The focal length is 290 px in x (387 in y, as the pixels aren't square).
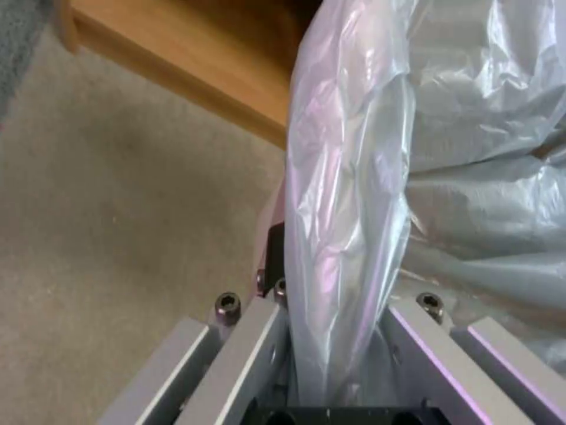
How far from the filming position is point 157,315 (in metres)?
0.395

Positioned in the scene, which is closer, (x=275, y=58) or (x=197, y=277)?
(x=197, y=277)

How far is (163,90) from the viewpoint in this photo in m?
0.466

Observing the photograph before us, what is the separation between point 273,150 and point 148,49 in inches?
9.48

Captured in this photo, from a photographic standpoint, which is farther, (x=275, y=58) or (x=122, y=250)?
(x=275, y=58)

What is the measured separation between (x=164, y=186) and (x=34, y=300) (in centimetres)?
18.4

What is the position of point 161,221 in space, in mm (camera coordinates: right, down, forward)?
(-179, 9, 424)

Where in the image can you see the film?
(348, 194)

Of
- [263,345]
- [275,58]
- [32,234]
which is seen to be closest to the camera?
[263,345]

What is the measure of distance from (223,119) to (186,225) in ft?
0.525

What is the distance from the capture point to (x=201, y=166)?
47.3 cm

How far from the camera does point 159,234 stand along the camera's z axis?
419 millimetres

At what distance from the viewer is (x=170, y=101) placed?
0.469 metres

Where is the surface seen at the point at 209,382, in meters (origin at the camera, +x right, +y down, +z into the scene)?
(-0.018, 0.030, 0.069)

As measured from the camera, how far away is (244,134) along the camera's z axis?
525 millimetres

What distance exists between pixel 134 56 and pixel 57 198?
18.2 centimetres

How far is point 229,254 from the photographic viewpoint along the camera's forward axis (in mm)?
464

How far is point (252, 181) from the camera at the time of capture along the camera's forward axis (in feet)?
1.683
